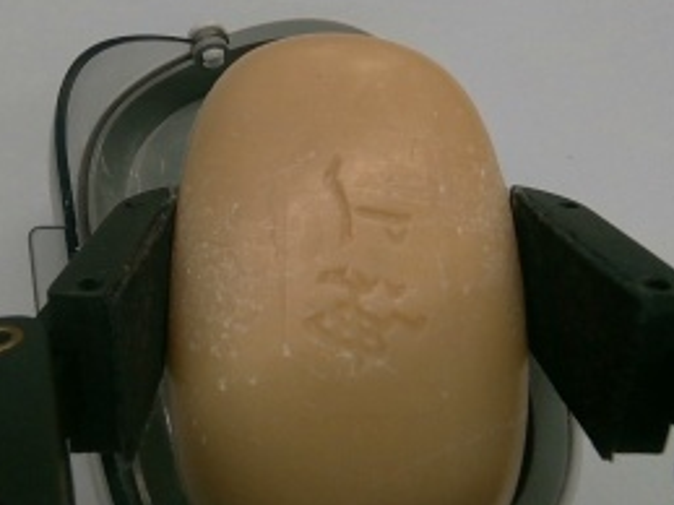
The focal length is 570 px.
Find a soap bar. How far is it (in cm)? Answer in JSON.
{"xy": [347, 389], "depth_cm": 7.1}
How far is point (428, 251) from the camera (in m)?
0.077
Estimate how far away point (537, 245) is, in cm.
8.5
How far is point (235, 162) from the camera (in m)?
0.084
